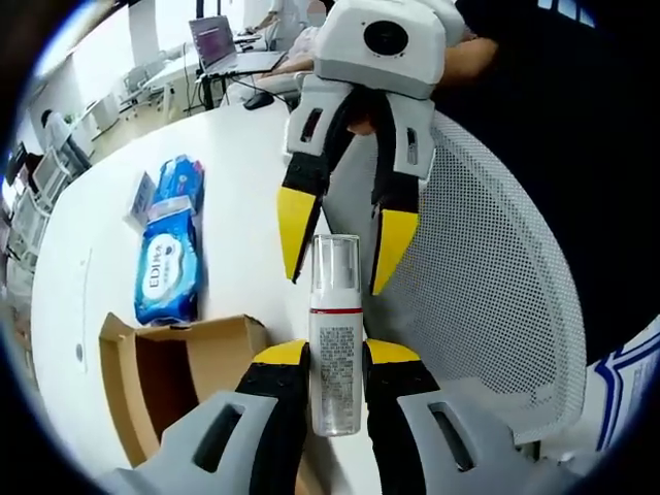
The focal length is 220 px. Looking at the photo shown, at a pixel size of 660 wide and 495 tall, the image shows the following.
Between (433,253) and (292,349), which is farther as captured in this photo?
(433,253)

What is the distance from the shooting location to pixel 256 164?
1.322 feet

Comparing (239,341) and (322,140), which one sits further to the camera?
(239,341)

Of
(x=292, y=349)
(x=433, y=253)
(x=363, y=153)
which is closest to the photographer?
(x=292, y=349)

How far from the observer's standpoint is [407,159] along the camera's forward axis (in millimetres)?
114

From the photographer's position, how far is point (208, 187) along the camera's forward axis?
14.32 inches

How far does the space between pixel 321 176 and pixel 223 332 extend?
0.216 metres

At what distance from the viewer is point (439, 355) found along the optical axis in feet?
0.730

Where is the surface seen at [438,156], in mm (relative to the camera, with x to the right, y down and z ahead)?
(115, -102, 214)

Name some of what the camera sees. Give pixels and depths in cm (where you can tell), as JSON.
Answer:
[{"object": "table", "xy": [242, 166], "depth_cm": 39.7}, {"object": "bottle", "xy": [335, 345], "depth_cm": 10.1}, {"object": "wipes pack", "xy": [166, 267], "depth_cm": 24.7}, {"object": "open cardboard box", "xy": [170, 376]}]

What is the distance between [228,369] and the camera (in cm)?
22.3

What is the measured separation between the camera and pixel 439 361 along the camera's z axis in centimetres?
22.2

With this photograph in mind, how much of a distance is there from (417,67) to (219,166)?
433mm

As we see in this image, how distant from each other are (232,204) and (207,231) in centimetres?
6.6

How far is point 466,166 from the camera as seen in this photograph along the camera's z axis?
0.624 feet

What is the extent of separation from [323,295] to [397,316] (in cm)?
20.7

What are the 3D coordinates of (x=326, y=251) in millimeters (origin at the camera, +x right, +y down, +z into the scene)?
(-6, 3, 116)

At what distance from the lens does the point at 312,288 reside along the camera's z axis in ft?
0.374
